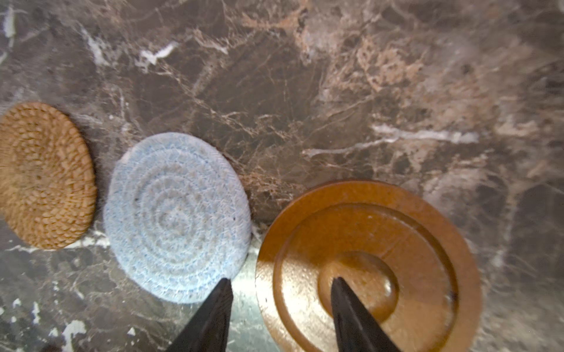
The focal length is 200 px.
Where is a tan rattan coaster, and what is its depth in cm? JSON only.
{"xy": [45, 177], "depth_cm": 15.0}
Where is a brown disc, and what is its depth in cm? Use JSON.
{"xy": [397, 232], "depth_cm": 9.7}
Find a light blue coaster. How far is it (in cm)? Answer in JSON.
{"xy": [177, 216], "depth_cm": 12.7}
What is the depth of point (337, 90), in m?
0.104
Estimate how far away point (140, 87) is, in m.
0.130
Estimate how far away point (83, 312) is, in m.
0.164
